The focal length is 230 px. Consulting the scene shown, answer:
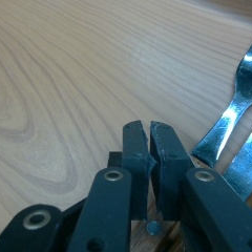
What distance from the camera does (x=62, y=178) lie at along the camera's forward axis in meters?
0.131

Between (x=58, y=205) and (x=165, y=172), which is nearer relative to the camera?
(x=165, y=172)

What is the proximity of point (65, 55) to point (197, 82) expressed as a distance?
3.42 inches

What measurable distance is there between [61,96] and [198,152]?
0.090 meters

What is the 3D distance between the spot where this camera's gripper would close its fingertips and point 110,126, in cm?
2.7

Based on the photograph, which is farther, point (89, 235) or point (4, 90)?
point (4, 90)

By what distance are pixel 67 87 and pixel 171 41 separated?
70 millimetres

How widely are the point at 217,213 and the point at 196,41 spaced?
0.107 metres

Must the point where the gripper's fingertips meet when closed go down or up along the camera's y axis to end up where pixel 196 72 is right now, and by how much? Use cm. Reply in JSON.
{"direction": "up", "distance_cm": 3.7}

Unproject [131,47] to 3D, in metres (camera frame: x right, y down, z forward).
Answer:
(0.004, -0.049, 0.142)

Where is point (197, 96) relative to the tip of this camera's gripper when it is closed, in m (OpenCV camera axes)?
(0.030, -0.022, 0.012)

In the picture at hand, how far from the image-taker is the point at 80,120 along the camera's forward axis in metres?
0.137

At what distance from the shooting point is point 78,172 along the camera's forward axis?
0.129m

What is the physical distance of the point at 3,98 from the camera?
0.155 m

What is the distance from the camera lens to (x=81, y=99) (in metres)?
0.141

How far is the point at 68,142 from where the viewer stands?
135mm

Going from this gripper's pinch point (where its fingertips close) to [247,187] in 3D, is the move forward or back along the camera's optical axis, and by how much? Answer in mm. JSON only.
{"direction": "back", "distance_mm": 25}

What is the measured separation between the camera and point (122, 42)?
0.473 ft

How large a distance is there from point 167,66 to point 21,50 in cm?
10.5

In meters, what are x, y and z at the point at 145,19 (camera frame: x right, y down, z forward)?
(0.012, -0.068, 0.144)

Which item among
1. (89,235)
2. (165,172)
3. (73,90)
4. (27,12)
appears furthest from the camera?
(27,12)

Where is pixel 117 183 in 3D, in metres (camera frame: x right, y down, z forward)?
(-0.003, 0.016, 0.065)

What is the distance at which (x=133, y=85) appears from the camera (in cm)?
13.5

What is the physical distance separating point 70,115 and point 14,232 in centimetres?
9.2

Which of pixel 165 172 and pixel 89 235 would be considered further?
pixel 165 172

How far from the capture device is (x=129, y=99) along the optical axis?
13.3 cm

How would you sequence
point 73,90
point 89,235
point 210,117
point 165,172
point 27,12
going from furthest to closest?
point 27,12 > point 73,90 > point 210,117 > point 165,172 > point 89,235
